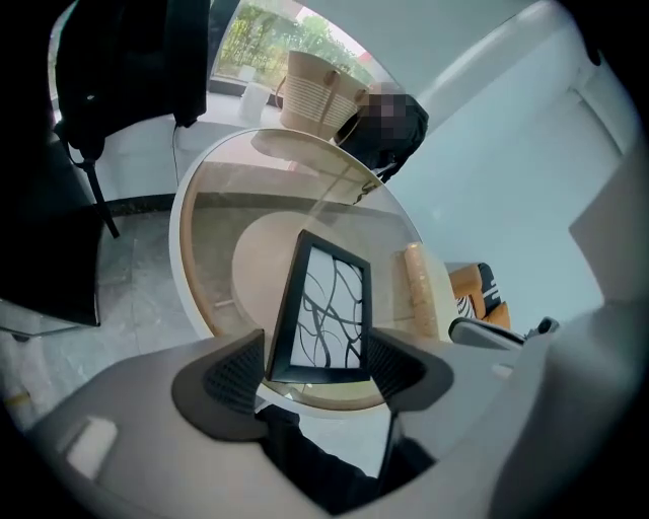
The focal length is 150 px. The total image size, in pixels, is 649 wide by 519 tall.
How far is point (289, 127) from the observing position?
0.433m

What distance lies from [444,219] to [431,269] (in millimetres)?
1569

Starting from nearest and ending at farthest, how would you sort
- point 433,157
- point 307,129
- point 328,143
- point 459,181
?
point 328,143 → point 307,129 → point 433,157 → point 459,181

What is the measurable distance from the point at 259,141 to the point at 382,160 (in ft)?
1.843

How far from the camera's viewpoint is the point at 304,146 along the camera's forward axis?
0.362 m

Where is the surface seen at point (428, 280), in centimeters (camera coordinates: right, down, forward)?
(20.1, 4.3, 26.2)

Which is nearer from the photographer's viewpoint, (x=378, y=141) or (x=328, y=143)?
(x=328, y=143)

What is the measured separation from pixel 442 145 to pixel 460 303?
1.058 meters

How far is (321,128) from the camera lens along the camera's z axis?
0.455m

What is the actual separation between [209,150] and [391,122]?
585mm

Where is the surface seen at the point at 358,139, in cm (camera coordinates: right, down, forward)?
(13.5, -48.0, 51.7)

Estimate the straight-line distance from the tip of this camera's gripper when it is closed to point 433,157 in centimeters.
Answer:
114.9

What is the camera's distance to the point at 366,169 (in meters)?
0.470

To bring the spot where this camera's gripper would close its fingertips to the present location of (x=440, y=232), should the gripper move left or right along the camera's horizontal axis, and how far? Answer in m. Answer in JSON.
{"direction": "right", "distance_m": 1.253}

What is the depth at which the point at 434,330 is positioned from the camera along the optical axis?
0.708 ft

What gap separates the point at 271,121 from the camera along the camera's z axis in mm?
412

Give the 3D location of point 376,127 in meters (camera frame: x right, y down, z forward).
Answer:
(0.194, -0.492, 0.452)

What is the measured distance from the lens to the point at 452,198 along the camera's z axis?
124.1 cm

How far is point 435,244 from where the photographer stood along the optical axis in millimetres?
1497

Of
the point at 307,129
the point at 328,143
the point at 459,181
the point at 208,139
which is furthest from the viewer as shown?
the point at 459,181

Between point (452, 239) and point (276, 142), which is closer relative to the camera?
point (276, 142)

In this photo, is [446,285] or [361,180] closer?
[446,285]

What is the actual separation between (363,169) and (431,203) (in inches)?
56.69

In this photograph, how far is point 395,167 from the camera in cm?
64.3

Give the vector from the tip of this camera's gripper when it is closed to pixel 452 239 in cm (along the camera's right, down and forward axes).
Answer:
(134.4, -25.1, 122.8)

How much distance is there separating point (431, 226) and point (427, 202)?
27.5cm
